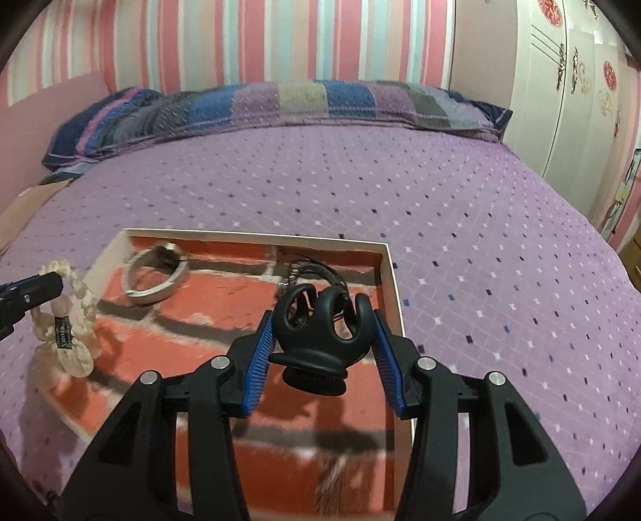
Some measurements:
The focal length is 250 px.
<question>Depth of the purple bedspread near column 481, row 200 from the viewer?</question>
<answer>38.7 cm</answer>
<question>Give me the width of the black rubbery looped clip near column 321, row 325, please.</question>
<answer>4.0 cm</answer>
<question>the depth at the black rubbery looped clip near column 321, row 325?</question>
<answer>9.7 cm</answer>
